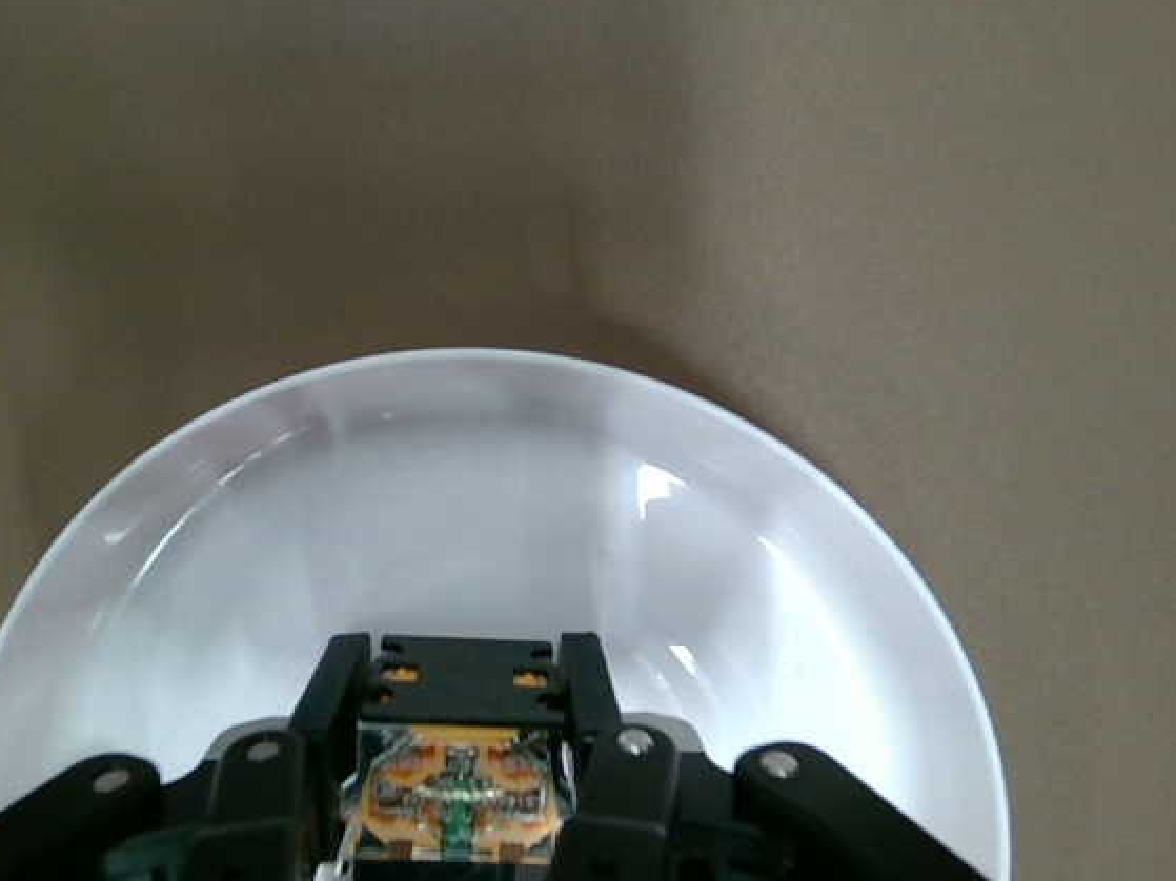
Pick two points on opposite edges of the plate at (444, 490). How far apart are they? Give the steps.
True span ≈ 15.9 cm
Edges: (29, 581), (947, 622)
Span in the image = √((947 - 29)² + (622 - 581)²) = 919 px
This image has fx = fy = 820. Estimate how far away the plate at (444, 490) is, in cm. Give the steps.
Distance from the camera = focal length · true span / span in the image = 820 · 15.9 / 919 = 14.2 cm
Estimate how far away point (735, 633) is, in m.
0.149
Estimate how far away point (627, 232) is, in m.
0.148
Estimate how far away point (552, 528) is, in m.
0.148
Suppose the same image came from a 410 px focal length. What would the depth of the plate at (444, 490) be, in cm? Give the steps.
Distance from the camera = focal length · true span / span in the image = 410 · 15.9 / 919 = 7.1 cm
